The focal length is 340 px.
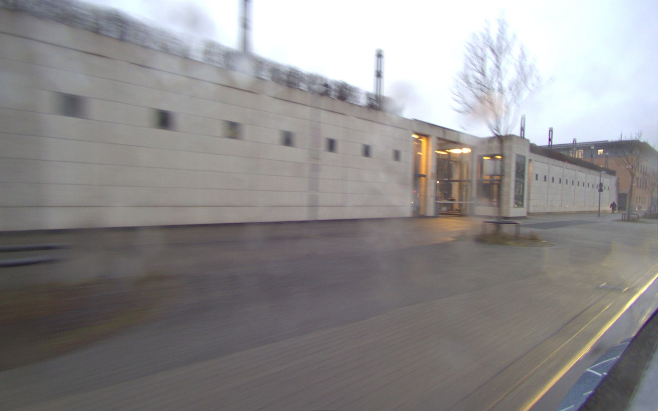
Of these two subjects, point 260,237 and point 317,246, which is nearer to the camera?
point 317,246

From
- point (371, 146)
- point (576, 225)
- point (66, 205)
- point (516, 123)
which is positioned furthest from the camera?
point (576, 225)

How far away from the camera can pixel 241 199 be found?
12806 mm

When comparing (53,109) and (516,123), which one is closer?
(53,109)

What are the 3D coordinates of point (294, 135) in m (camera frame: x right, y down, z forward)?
(-1.26, -2.65, 14.18)

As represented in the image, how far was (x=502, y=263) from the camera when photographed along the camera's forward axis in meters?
7.65

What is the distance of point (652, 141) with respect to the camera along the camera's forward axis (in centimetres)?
2745

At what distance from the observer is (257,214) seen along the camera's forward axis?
13.2 metres

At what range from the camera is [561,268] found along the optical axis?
7348mm

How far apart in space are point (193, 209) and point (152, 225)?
1.36 metres

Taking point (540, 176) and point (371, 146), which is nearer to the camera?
point (371, 146)

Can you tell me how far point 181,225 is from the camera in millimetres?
11386

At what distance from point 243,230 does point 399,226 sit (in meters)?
6.72

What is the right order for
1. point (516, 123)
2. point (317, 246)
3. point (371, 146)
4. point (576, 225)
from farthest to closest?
point (576, 225) > point (371, 146) > point (516, 123) > point (317, 246)

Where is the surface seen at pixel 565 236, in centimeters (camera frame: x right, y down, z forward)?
(946, 133, 1338)

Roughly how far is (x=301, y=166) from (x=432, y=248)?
710cm

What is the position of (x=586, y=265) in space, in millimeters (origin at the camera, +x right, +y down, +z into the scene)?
(5988, 1409, 7789)

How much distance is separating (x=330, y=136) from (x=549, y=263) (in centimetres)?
1005

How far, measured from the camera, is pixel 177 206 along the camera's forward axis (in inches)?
444

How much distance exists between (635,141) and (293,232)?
33774 mm

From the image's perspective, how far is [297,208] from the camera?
14439 millimetres

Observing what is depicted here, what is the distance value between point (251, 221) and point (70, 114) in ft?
20.9

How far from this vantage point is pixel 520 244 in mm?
10754
